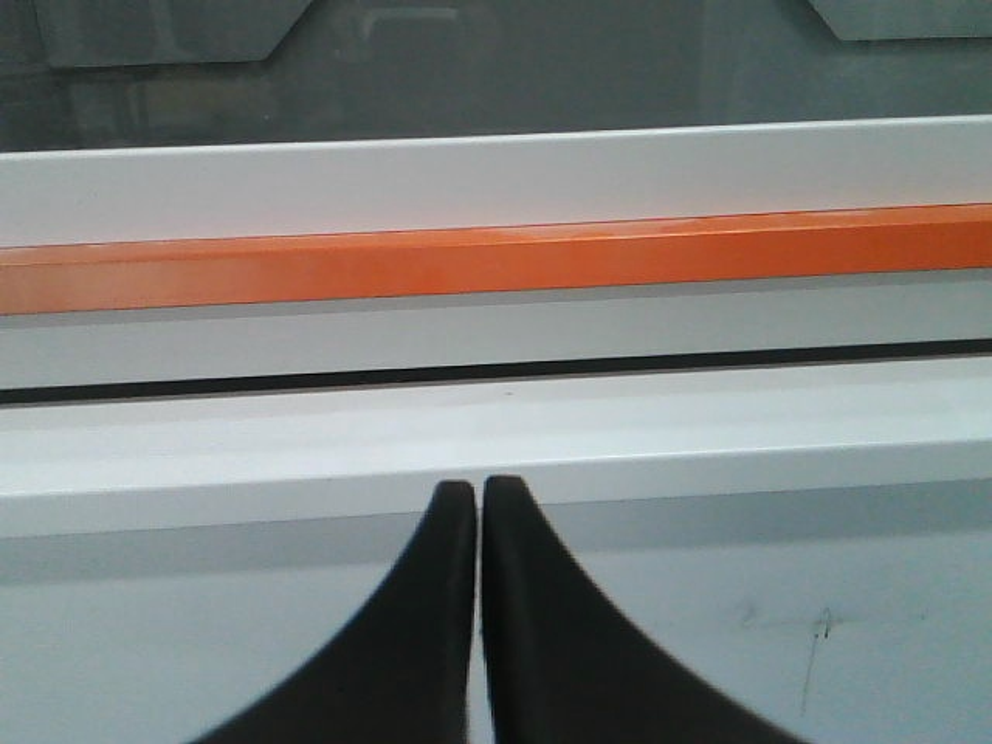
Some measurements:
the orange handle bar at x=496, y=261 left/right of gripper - Right
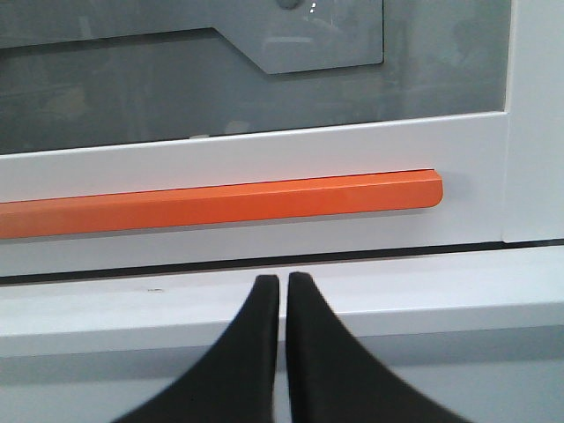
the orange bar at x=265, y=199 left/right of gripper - Left
